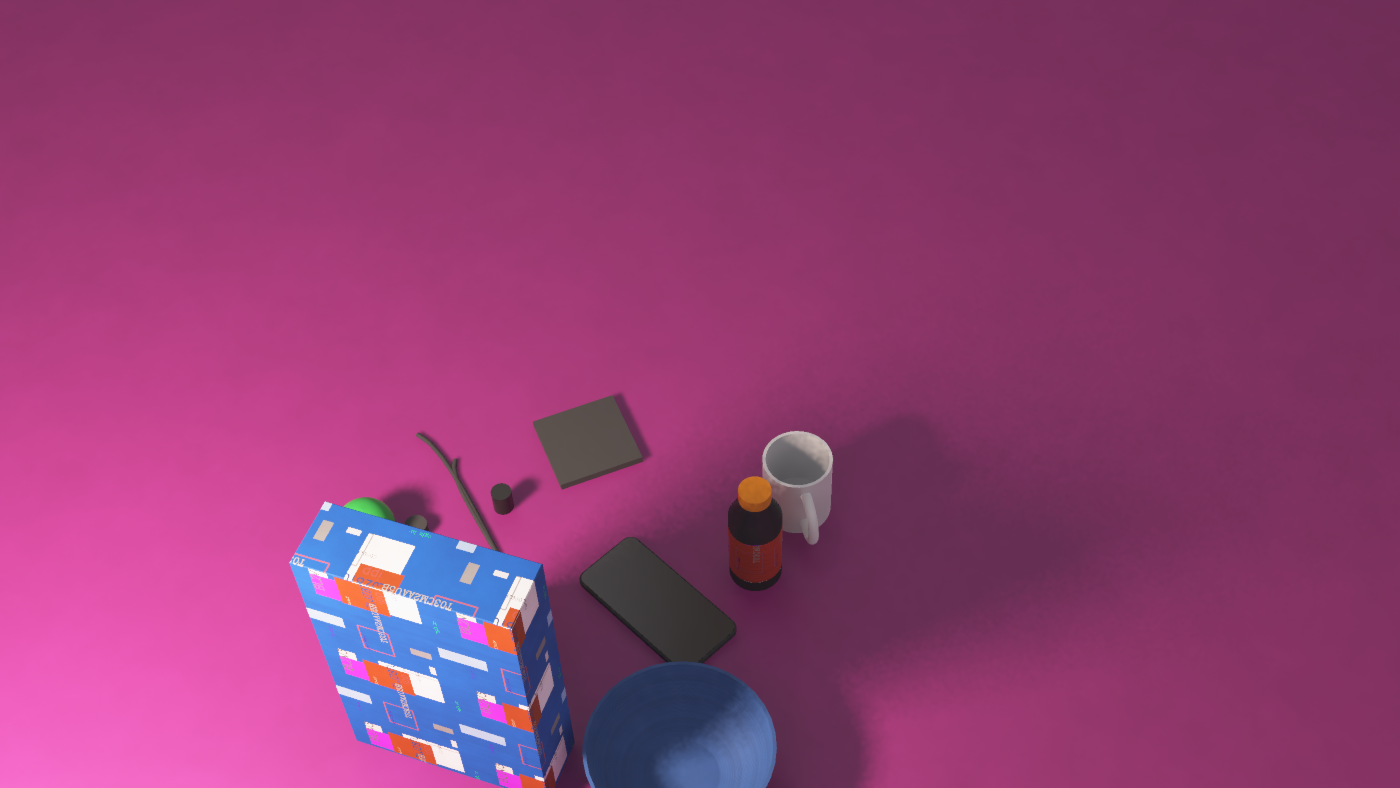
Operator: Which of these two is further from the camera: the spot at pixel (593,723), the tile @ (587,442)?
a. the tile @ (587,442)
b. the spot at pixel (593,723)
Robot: a. the tile @ (587,442)
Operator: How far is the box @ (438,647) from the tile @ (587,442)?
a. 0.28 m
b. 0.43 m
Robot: b. 0.43 m
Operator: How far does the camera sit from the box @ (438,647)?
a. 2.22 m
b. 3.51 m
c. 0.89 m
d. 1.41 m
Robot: d. 1.41 m
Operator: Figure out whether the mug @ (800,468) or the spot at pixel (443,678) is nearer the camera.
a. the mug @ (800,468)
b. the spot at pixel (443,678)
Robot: b. the spot at pixel (443,678)
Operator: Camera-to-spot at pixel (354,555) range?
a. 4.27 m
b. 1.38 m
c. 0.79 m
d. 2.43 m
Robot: b. 1.38 m
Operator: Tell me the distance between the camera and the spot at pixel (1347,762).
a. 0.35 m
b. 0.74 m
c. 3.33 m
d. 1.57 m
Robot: d. 1.57 m
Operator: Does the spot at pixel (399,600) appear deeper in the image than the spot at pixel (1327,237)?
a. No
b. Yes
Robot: a. No
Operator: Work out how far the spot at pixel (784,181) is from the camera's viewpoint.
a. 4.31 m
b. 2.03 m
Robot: b. 2.03 m
